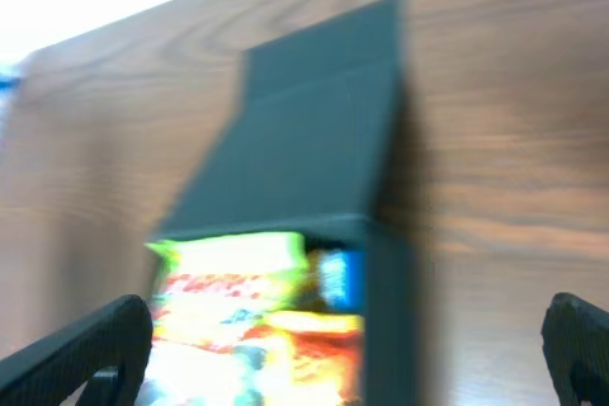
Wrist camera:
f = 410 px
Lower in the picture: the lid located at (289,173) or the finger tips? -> the finger tips
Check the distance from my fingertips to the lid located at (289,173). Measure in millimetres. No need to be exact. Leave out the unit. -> 226
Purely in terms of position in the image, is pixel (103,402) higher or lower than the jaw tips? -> lower
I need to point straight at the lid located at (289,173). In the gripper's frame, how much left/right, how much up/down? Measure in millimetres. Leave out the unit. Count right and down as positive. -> [-41, 58]
